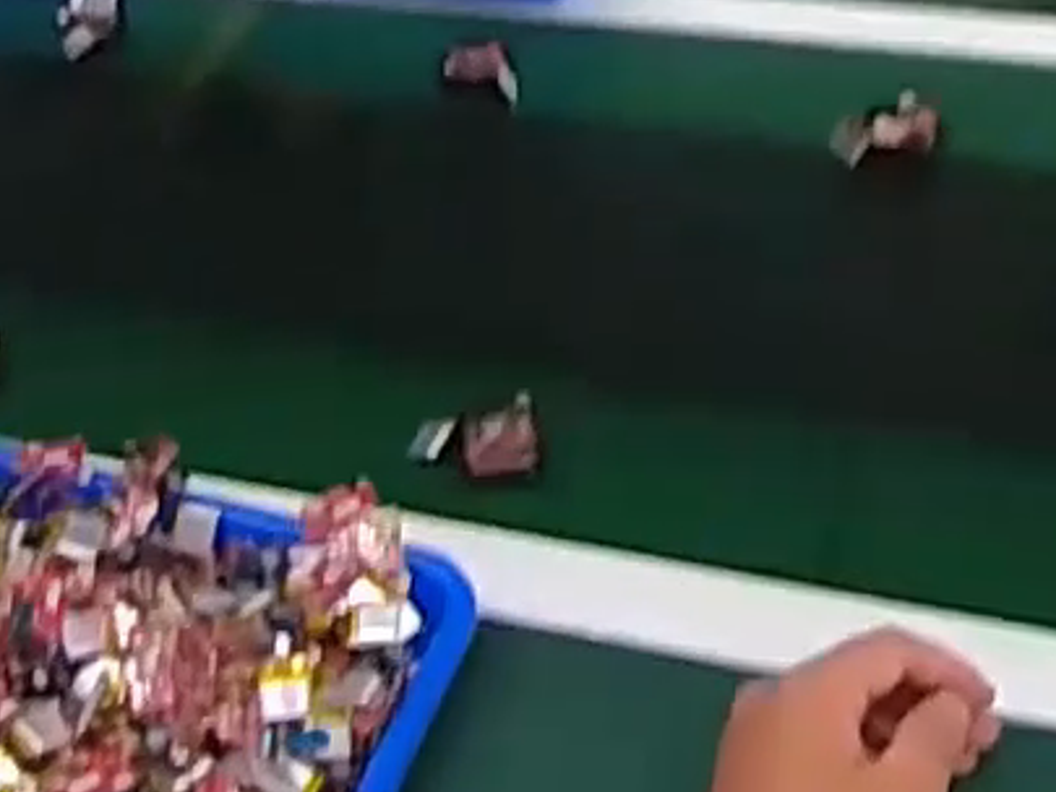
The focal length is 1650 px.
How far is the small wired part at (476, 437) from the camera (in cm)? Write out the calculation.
Opposite edges: (409, 458), (540, 431)
Actual span ≈ 6.0 cm
Apparent span = √((540 - 409)² + (458 - 431)²) = 134 px
Depth = focal length × actual span / apparent span = 1650 × 6.0 / 134 = 73.9 cm
